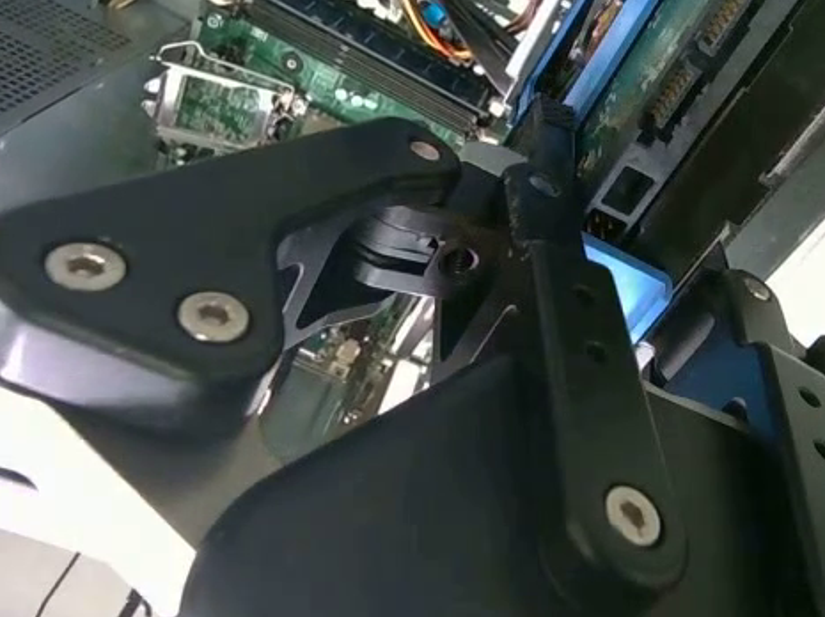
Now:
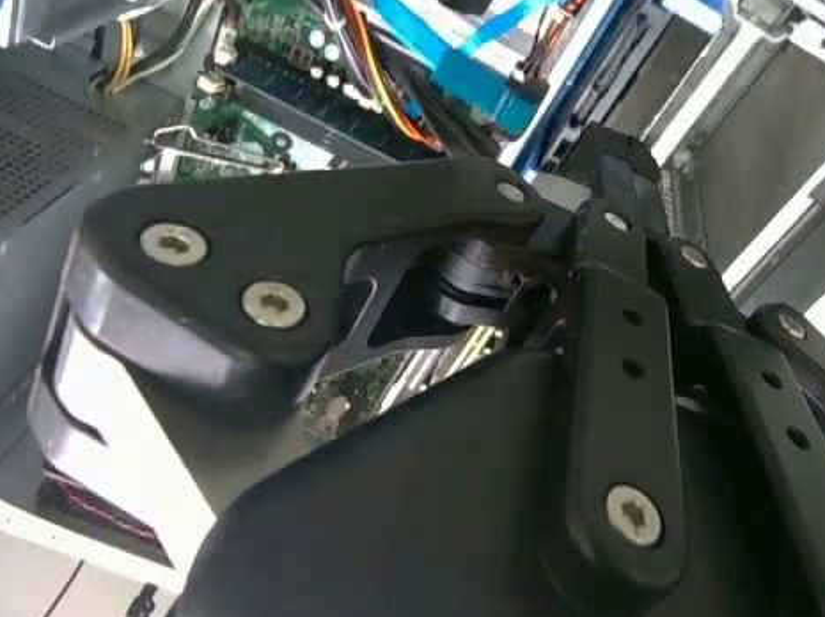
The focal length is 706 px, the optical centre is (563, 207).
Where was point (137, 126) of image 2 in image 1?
[142, 42]
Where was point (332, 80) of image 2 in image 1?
out of view
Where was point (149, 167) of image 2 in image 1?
[155, 87]
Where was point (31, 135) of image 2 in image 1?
[31, 40]
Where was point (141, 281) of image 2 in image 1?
on the gripper
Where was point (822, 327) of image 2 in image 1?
out of view
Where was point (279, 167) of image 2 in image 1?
[289, 92]
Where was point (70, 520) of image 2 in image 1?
hidden
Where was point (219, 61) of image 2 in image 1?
out of view
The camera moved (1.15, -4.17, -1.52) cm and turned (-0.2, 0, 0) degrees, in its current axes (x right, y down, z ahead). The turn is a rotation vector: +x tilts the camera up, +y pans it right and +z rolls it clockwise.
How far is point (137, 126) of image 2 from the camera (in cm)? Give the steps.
In image 1: (142, 42)
Lens distortion: small
With the camera's turn undone = (142, 42) rotated by (0.2, 0, 0) degrees = (142, 39)
Disparity in y = 39 - 126 = -87 px
Pixels from centre = 39 - 207 = -168 px
Depth = (focal length * move down - pixels from centre * move ahead) / disparity = (706 * (-4.17) - (-168) * (-1.52)) / (-87) = (-2944.02 - 255.36) / (-87) = -3199.38 / (-87) = 36.8 cm
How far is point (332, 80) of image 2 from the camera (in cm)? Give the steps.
In image 1: out of view, so can't triangulate
Depth: about 35.5 cm
